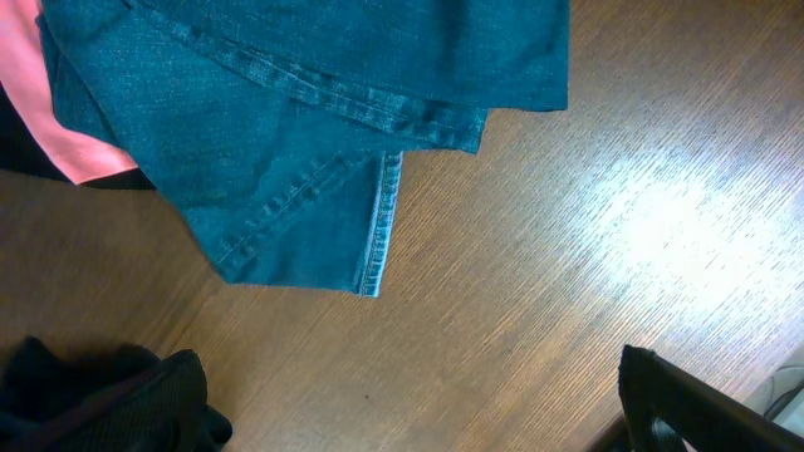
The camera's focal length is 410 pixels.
[INFO] gripper lateral delta to the denim hem @ (378, 244) (cm; count left as positive): 1.5
[INFO] left-right and up-down from the tool axis to the pink garment @ (88, 158) (cm; positive means left and up): 18.3, 0.8
[INFO] fingertips to the black garment @ (23, 157) (cm): 27.2
[INFO] gripper advance to level with the pink garment @ (88, 158) (cm): 15.8
[INFO] the denim hem @ (378, 244) along-axis offset from the jaw tips (cm): 18.3
